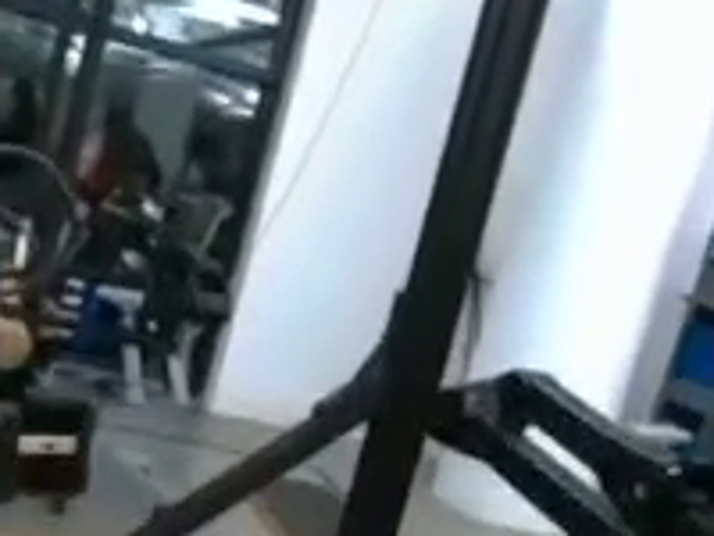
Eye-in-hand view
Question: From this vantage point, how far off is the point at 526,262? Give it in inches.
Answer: 190 inches

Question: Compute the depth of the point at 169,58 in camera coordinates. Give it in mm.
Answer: 4534 millimetres

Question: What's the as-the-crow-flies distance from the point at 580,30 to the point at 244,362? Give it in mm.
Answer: 1873 millimetres

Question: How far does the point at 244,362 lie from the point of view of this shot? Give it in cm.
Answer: 449 centimetres

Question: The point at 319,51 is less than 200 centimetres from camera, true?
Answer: no

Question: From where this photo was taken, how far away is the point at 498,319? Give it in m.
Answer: 4.81 metres

